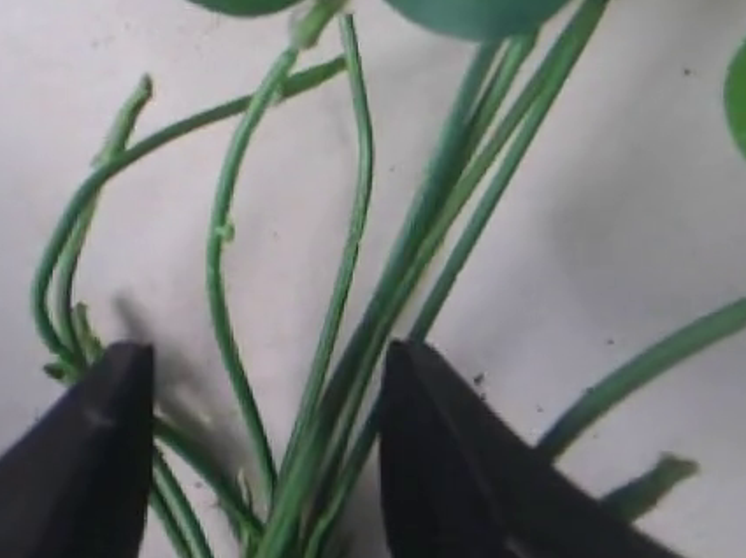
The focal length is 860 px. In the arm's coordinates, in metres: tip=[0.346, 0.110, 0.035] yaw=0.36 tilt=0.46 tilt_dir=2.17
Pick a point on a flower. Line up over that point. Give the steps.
Flower: pixel (334, 318)
Where the gripper would land: (298, 357)
Gap right in the picture: about 0.007 m
Gap up in the picture: about 0.008 m
Picture right, in the arm's axes = (cos(yaw), sin(yaw)) = (cos(0.36), sin(0.36)) = (0.936, 0.352)
Picture up, in the arm's axes = (-sin(yaw), cos(yaw)) = (-0.352, 0.936)
Move = gap right * picture right + gap up * picture up = 0.007 * (0.936, 0.352) + 0.008 * (-0.352, 0.936) = (0.004, 0.010) m
Goal = tip + move = (0.346, 0.110) + (0.004, 0.010) = (0.350, 0.120) m
Distance to move = sqrt(0.004^2 + 0.010^2) = 0.011 m
Lined up already (within 0.02 m)? 0.011 < 0.02, so yes
